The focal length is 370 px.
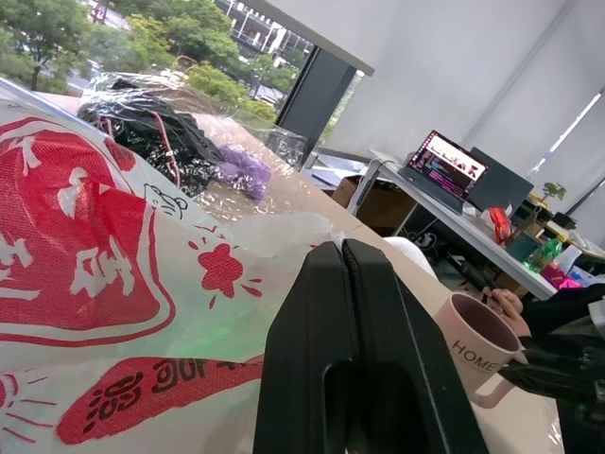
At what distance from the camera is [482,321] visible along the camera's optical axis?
1.240 feet

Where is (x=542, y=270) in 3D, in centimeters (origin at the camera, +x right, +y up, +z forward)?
(87.3, -15.3, 133.8)

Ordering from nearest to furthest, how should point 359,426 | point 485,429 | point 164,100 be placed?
point 359,426 → point 485,429 → point 164,100

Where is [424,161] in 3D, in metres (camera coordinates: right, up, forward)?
(0.557, 0.302, 1.683)

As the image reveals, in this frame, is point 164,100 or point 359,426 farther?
point 164,100

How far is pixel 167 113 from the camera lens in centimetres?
45.5

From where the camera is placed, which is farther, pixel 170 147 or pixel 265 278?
pixel 170 147

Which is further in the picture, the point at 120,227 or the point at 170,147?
the point at 170,147

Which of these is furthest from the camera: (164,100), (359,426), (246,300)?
(164,100)

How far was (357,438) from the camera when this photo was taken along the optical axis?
0.065 metres

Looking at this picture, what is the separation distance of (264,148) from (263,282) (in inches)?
19.90

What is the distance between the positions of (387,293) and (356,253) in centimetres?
1.6

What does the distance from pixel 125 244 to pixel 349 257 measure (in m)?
0.083

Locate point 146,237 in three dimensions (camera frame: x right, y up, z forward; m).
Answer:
(-0.054, -0.003, 0.129)

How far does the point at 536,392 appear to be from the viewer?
0.347 m

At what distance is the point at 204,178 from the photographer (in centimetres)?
46.3

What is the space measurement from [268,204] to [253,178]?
4.3 cm

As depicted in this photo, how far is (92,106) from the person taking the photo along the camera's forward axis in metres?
0.428

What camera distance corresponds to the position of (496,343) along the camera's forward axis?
0.358 metres

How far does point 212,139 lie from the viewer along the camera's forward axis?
0.537 metres

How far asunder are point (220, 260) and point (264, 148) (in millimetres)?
497

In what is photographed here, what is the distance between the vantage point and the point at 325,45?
1139 millimetres
